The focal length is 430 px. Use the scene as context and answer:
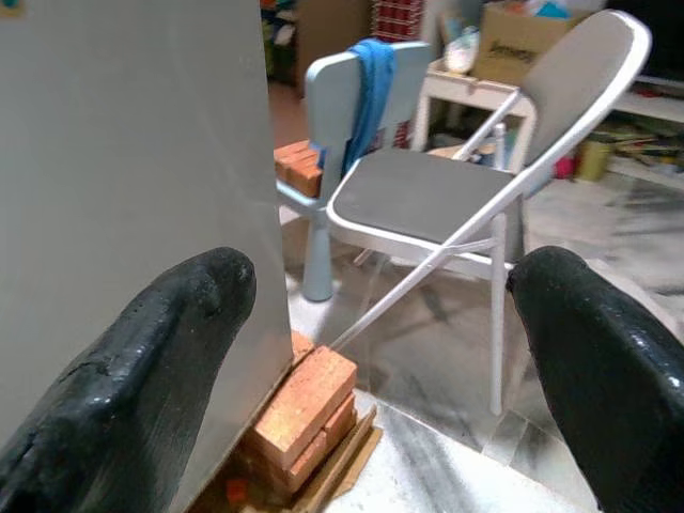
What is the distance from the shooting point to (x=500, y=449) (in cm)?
88.0

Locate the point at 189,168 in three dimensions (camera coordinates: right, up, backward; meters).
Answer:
(-0.141, 0.079, -0.402)

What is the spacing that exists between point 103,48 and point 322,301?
95.2cm

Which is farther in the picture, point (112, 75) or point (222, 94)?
point (222, 94)

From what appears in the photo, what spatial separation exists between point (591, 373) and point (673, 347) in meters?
0.013

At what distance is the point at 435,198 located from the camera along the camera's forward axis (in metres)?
0.879

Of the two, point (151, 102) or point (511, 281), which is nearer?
point (511, 281)

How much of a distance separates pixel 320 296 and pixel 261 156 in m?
0.726

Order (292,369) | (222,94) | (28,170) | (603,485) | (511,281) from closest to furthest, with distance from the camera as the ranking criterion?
1. (603,485)
2. (511,281)
3. (28,170)
4. (222,94)
5. (292,369)

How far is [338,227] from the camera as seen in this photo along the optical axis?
814 millimetres

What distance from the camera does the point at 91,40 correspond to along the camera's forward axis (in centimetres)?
28.5

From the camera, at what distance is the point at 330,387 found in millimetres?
778

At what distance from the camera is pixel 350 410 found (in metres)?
0.848

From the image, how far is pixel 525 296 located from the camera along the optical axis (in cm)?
9.8

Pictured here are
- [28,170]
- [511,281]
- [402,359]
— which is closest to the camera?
[511,281]

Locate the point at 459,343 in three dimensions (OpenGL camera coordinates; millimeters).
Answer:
(303, -233, -1092)

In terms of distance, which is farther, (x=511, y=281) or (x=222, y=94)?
(x=222, y=94)

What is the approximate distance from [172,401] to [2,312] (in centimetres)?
29.9

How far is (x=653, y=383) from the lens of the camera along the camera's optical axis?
0.197 ft

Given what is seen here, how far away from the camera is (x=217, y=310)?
0.278ft

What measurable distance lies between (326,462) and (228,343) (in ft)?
2.649

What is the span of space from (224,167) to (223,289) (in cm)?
38.9

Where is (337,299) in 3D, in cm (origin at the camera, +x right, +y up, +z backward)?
(-0.8, -13.3, -120.1)
